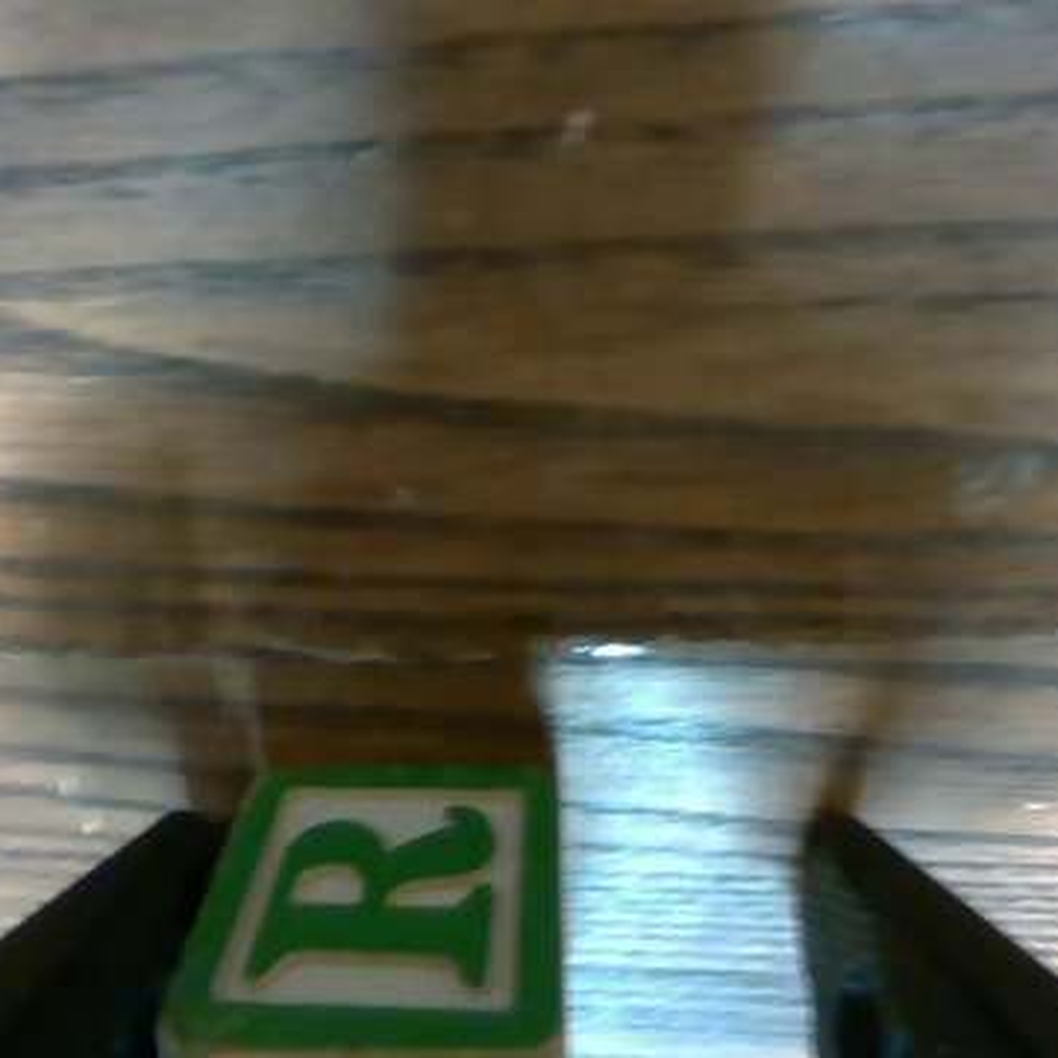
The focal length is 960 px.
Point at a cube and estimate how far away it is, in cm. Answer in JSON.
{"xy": [377, 941], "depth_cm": 7.5}
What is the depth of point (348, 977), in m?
0.072
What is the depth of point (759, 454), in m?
0.077
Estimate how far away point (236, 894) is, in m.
0.080
